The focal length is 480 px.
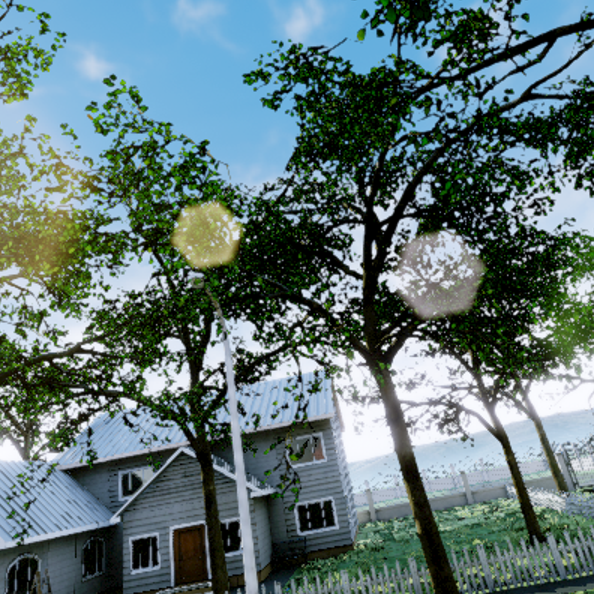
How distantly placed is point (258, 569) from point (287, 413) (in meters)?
7.33

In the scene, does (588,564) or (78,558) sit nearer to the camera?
(588,564)

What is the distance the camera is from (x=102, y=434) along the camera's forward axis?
2935cm

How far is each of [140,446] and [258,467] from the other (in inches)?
257

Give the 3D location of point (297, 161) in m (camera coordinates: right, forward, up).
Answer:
(0.02, 8.90, 2.62)

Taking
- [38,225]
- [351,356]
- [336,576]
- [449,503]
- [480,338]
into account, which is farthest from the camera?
[449,503]

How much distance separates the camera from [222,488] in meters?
22.7

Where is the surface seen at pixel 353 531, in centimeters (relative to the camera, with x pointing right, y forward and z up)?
(294, 2595, -1189)

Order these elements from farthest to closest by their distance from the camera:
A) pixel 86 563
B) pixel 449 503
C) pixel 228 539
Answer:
pixel 449 503 > pixel 86 563 > pixel 228 539

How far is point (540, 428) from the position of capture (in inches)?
1202

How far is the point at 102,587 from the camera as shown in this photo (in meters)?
24.4

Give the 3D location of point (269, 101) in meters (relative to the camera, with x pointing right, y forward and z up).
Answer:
(-0.52, 8.73, 3.72)

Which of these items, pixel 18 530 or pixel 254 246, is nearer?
pixel 254 246

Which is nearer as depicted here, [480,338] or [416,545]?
[480,338]

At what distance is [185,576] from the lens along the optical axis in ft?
71.7

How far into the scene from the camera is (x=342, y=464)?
2901cm

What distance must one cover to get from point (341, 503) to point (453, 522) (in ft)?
22.3

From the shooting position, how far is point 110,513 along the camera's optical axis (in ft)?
84.6

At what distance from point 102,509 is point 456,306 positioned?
74.4 feet

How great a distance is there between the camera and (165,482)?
75.9ft

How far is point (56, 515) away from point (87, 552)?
9.79ft

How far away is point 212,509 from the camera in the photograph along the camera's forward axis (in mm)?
17748

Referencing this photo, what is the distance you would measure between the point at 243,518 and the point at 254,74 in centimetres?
1000
